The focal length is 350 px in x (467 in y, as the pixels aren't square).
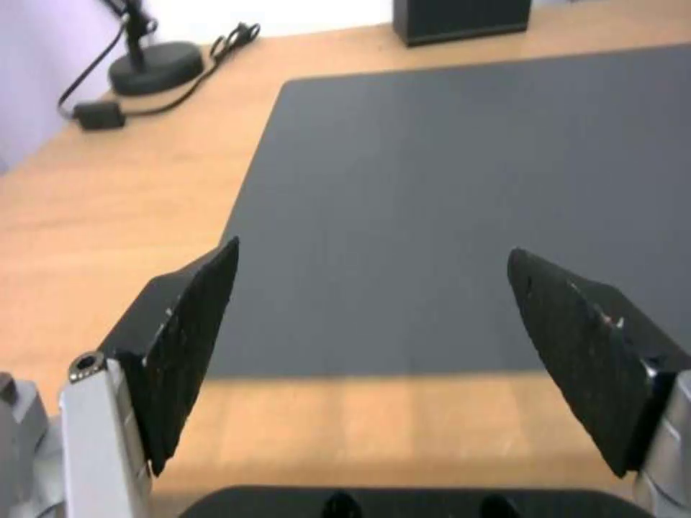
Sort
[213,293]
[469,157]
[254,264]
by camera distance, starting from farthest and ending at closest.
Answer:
[469,157] > [254,264] > [213,293]

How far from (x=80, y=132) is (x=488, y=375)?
54.1 cm

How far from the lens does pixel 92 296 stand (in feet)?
0.84

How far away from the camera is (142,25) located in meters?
0.55

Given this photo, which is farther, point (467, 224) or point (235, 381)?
point (467, 224)

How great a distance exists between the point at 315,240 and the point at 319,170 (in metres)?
0.09

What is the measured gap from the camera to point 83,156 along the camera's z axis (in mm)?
414

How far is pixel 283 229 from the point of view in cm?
28.5

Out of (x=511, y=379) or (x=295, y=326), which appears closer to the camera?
(x=511, y=379)

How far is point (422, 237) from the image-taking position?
263mm

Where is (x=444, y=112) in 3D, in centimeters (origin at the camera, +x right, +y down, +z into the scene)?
(11.4, -12.6, 39.8)

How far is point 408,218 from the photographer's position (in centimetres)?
28.0

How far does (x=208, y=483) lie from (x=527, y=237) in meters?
0.23

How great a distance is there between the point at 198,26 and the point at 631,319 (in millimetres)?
826

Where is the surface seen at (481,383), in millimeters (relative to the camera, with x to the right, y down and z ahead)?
(74, 49, 187)

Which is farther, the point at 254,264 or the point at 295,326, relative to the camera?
the point at 254,264

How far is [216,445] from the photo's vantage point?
0.18m

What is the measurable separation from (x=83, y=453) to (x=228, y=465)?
0.402 ft

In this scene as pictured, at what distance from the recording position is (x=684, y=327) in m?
0.20

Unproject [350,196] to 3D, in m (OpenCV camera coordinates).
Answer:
(0.006, -0.042, 0.307)

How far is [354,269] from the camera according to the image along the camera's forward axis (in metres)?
0.25

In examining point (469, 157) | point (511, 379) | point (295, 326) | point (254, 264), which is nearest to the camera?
point (511, 379)

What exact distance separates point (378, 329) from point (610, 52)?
49.1cm
